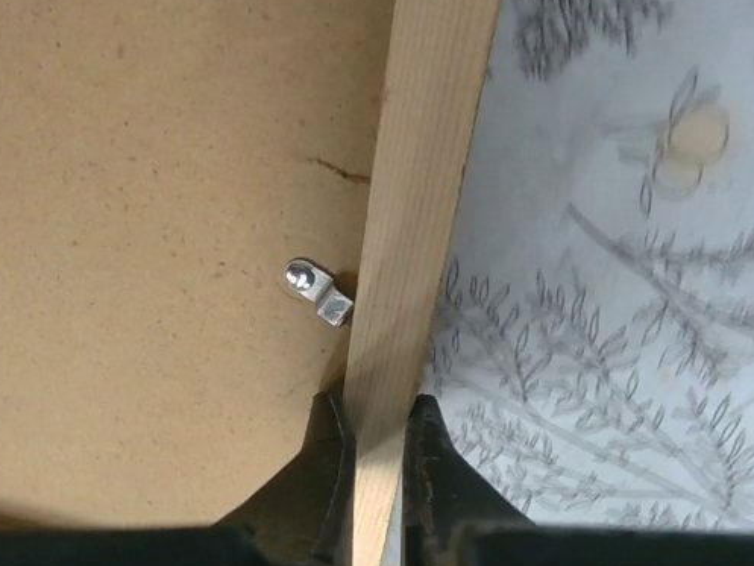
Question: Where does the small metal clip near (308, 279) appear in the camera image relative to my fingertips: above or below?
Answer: Above

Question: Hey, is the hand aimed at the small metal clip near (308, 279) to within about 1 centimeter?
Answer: No

